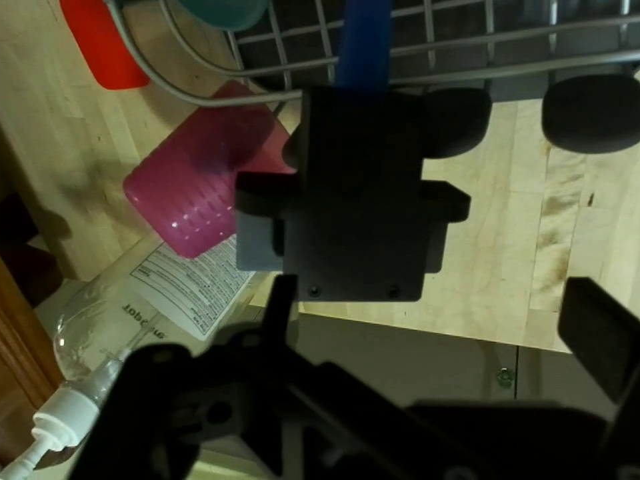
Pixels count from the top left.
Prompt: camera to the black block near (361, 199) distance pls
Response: 19.1 centimetres

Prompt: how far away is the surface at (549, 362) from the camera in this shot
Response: 85.8 centimetres

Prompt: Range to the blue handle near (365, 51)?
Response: 18.9 centimetres

